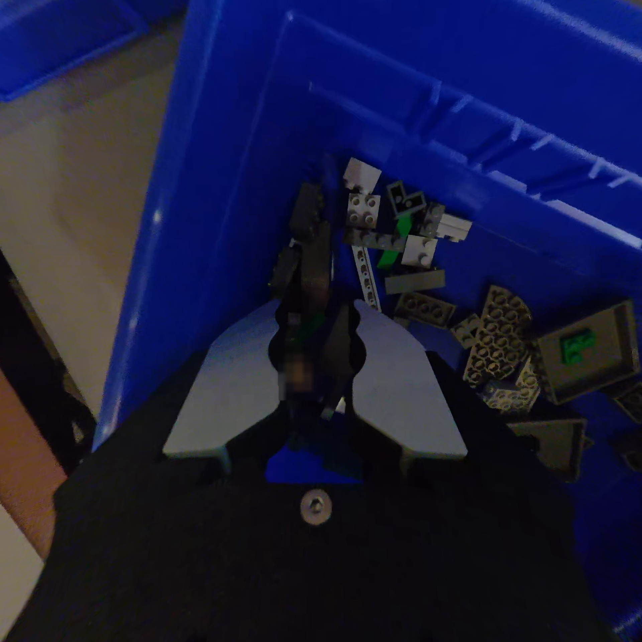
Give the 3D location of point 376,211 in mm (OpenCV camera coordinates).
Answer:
(29, -57, 141)

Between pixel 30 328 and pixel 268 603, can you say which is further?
pixel 30 328

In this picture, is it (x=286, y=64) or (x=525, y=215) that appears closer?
(x=286, y=64)

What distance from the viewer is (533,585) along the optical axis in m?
0.041

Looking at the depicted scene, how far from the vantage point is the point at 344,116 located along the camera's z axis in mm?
100

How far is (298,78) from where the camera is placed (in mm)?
84

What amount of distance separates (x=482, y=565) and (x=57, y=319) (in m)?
0.256

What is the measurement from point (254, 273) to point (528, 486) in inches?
4.68

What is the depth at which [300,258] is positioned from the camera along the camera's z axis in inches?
5.72

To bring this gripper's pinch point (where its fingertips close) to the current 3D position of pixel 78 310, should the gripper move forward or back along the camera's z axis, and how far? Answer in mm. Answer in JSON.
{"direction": "forward", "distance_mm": 39}

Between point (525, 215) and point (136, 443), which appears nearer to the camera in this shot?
point (136, 443)

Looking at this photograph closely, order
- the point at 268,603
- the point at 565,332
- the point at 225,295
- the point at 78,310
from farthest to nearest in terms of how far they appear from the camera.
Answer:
the point at 78,310
the point at 565,332
the point at 225,295
the point at 268,603

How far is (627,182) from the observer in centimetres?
7.2

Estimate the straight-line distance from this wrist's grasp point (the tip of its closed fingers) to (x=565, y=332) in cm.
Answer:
13.8

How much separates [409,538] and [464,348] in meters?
0.130

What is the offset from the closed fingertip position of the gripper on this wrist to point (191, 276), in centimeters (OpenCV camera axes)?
(-3.8, -0.4, -6.3)

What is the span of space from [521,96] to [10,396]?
0.909 feet

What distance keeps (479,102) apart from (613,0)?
0.027 metres

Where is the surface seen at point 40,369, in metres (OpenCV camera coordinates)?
(-0.200, 0.034, 0.192)

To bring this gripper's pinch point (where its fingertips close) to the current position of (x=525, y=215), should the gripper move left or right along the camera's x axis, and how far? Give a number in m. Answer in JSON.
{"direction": "right", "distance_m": 0.087}

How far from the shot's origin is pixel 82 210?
163 mm

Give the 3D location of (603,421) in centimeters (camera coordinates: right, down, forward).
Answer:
(17.9, 6.4, 17.1)

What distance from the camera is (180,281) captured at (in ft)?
0.254

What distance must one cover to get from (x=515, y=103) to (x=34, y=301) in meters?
0.272

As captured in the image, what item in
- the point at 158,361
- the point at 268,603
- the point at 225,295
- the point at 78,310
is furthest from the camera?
the point at 78,310

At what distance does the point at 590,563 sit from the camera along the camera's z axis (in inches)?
7.05

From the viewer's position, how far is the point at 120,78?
0.141m
